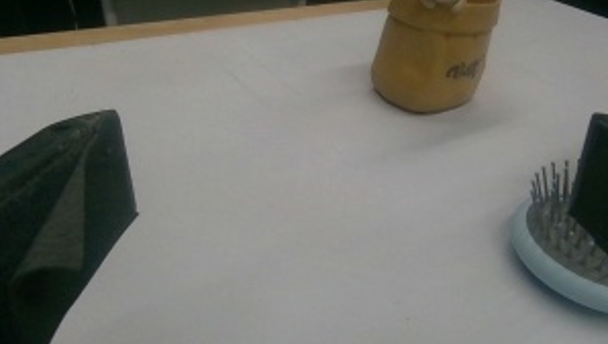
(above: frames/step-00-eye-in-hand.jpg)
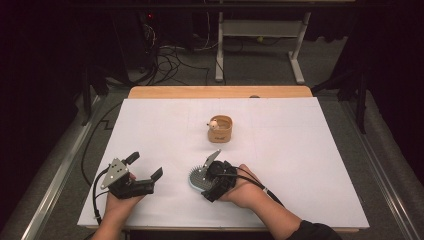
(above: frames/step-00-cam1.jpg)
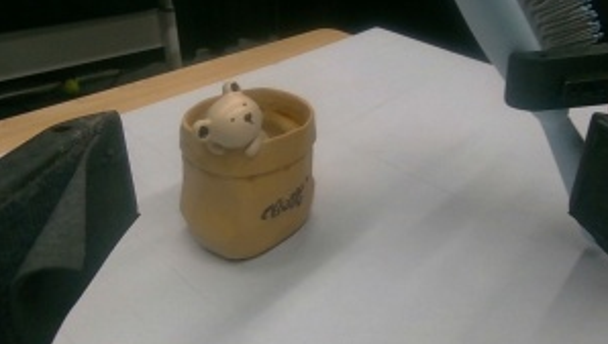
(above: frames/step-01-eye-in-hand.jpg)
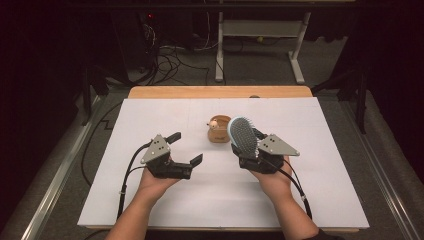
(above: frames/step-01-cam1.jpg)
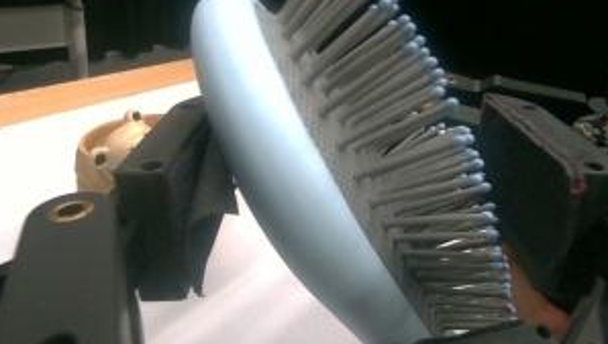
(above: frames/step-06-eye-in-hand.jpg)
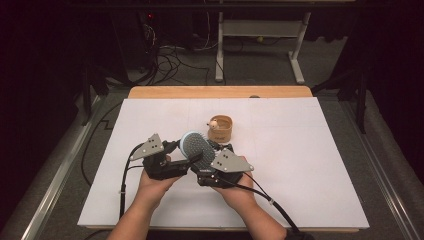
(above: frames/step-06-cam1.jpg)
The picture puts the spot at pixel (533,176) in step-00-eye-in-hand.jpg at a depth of 10.2in.
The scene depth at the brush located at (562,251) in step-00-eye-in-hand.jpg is 7.3in.
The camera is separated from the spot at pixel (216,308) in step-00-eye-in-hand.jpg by 6.9in.
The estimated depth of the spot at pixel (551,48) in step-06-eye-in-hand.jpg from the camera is 41.0in.
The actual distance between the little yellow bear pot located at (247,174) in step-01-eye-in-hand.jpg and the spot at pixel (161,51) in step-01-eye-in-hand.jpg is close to 78.5in.
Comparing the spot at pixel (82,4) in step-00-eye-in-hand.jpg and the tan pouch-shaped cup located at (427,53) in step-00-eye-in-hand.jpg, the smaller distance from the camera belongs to the tan pouch-shaped cup located at (427,53) in step-00-eye-in-hand.jpg.
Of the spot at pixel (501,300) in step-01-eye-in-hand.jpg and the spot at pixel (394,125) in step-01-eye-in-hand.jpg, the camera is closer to the spot at pixel (501,300) in step-01-eye-in-hand.jpg.
